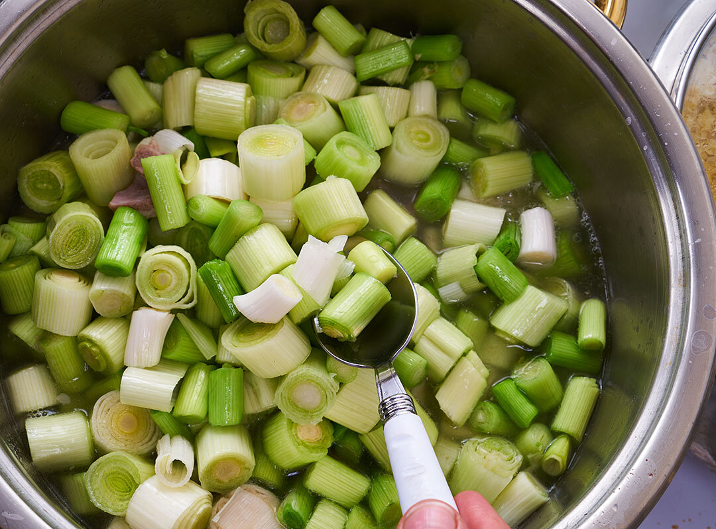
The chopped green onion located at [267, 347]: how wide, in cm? about 2.2 centimetres
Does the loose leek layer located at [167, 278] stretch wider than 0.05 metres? no
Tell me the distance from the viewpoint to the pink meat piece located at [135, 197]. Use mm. about 403 millimetres
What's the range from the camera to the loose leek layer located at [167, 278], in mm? about 383 millimetres
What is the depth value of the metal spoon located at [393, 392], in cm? about 36.8 centimetres
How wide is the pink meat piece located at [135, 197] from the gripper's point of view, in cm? about 1.7 centimetres
